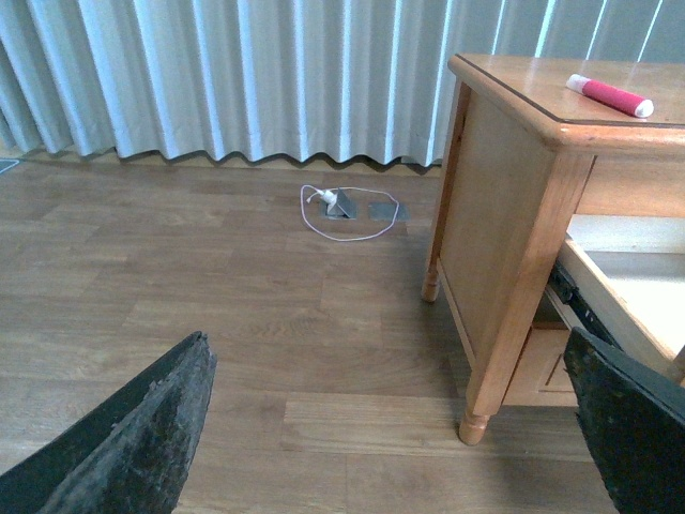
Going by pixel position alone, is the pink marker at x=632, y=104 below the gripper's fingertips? No.
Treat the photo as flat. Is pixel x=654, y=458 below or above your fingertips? In the photo, pixel x=654, y=458 is below the fingertips.
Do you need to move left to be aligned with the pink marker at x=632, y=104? No
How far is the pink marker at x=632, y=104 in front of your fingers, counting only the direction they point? About 32.8 cm, forward only.
